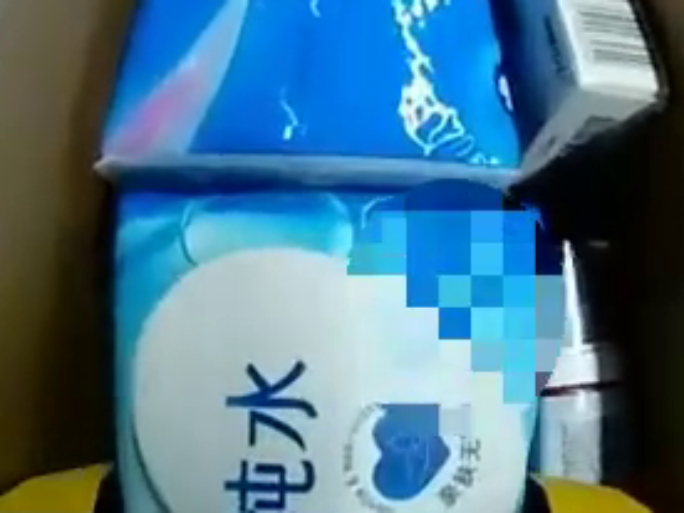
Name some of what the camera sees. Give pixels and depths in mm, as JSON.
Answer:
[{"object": "blue tissue pack", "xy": [313, 16], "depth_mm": 113}]

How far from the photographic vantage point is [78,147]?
120 millimetres

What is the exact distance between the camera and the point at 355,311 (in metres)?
0.093

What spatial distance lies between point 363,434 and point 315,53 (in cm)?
8.1

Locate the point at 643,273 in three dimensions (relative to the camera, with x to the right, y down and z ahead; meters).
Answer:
(0.080, 0.005, 0.122)

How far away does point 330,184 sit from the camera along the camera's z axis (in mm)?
111

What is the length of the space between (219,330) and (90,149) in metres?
0.073

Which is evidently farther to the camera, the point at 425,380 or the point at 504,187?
the point at 504,187

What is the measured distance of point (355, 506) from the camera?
0.276 feet

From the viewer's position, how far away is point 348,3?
0.115 meters

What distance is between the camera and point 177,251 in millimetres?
102

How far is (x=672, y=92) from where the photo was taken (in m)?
0.107

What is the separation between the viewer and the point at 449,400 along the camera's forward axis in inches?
3.55

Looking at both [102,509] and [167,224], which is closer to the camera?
[102,509]

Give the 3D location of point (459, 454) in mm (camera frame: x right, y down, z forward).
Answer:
(22, 36, 88)

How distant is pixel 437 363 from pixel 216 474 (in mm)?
44

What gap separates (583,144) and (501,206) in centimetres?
4.1
